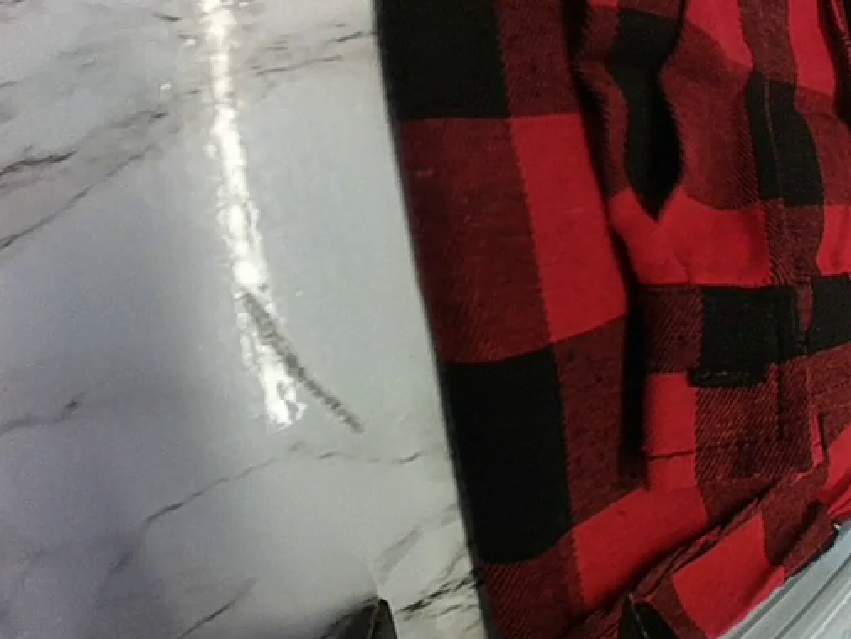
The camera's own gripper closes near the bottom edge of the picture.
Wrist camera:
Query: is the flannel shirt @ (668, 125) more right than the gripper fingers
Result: Yes.
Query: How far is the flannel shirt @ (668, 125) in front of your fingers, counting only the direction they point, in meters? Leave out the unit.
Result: 0.052
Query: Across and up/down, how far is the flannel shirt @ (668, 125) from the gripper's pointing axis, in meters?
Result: right by 0.033, up by 0.082
